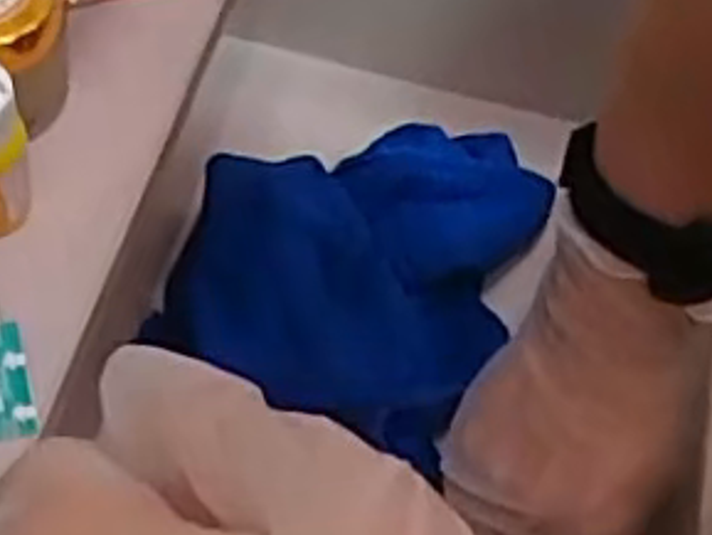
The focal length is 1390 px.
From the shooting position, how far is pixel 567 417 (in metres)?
0.519

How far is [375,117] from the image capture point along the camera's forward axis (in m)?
0.700

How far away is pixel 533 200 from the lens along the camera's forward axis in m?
0.637

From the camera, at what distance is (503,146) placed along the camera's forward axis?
2.183ft

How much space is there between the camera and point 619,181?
45.5 centimetres

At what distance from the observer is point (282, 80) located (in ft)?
2.274

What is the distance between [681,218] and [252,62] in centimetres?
29.6

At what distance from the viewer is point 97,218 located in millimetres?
432

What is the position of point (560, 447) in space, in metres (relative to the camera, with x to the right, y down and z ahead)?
(0.074, 0.065, 0.519)

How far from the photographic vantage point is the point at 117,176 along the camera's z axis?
1.435ft

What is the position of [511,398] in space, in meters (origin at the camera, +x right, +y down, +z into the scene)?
(0.057, 0.048, 0.528)

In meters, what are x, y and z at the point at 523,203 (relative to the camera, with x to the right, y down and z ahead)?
(0.076, -0.029, 0.637)

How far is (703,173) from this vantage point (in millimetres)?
444
